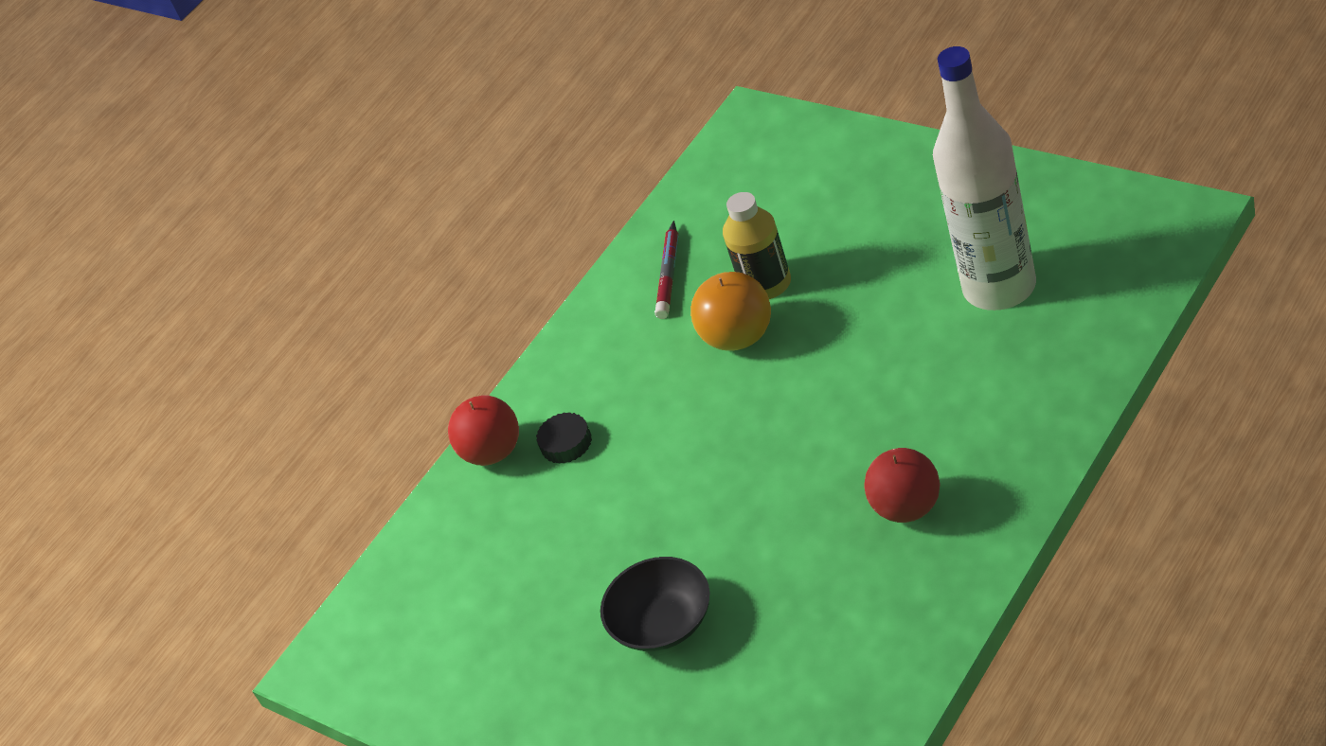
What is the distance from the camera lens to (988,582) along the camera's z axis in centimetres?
193.9

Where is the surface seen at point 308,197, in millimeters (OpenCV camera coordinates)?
(-646, -320, 3895)

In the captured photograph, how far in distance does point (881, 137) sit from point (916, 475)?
1.809 feet

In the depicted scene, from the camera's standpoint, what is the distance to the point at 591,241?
361.5 cm

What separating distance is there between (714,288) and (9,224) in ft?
7.550

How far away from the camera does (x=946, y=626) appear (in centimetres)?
191.8

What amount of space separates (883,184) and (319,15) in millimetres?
2221

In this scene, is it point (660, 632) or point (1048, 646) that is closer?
point (660, 632)

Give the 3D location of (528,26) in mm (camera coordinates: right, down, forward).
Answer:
(-256, -662, 4082)

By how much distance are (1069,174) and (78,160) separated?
246.3 centimetres

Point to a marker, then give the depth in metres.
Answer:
(667,273), 2.306 metres

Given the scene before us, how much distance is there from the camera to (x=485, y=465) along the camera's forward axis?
7.155ft

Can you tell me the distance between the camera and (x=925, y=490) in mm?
1970

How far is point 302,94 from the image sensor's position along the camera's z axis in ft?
13.513

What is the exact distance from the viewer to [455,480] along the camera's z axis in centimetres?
219.6

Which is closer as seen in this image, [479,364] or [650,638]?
[650,638]

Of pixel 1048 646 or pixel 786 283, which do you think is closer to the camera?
pixel 786 283

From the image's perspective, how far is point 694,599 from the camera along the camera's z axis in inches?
78.76

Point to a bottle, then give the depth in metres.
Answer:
(980, 194), 2.051 metres
